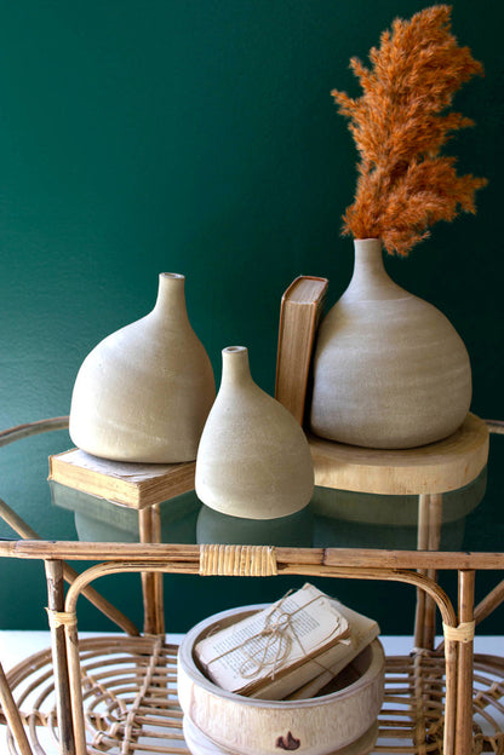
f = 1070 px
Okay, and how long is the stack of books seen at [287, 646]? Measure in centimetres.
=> approx. 24.8 centimetres
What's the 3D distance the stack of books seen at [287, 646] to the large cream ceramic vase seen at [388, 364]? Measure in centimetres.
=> approx. 42.0 centimetres
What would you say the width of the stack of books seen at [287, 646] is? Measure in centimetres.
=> approx. 13.3 centimetres
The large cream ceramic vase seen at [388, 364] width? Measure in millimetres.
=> approx. 191 millimetres
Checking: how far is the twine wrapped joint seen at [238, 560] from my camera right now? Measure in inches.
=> approx. 47.9 inches
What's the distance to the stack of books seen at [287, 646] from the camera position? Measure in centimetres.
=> approx. 144.9 centimetres
